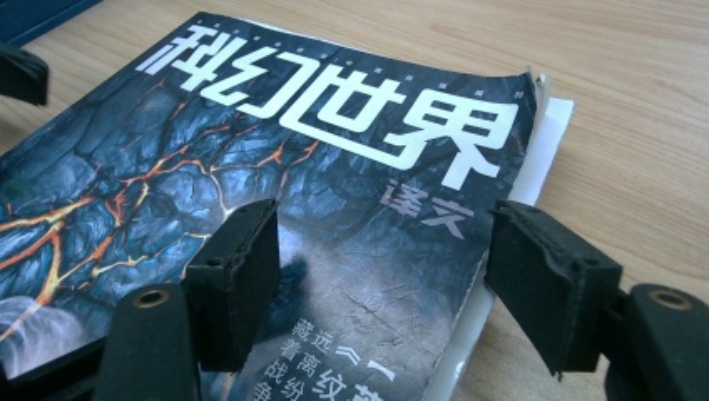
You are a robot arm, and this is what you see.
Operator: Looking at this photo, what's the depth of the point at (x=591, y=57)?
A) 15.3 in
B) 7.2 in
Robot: B
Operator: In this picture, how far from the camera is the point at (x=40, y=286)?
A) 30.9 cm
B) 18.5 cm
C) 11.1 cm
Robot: C
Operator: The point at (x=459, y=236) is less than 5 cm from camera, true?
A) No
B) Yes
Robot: A
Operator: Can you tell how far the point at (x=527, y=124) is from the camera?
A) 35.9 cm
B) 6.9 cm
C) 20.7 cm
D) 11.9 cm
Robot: D
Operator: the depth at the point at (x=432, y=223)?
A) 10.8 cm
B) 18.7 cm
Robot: A
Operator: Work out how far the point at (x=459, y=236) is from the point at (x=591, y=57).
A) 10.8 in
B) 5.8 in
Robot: B
